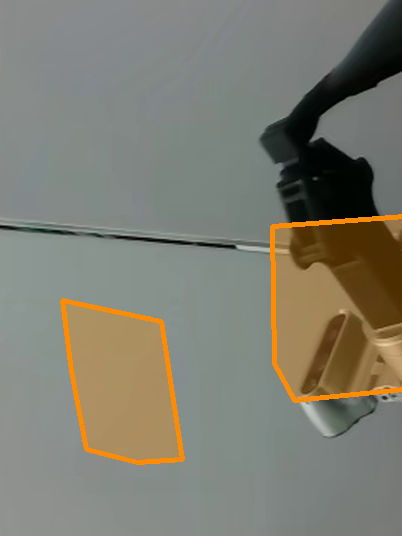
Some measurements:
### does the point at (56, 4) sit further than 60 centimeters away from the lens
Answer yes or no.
Yes

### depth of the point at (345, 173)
54 centimeters

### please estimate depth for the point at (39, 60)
85 centimeters

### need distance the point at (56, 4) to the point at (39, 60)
5 centimeters

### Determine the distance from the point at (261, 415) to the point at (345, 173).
32 centimeters

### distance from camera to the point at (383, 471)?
78 centimeters

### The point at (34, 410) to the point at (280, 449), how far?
23 centimeters

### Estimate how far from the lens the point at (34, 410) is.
83 centimeters

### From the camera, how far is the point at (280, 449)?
79 centimeters

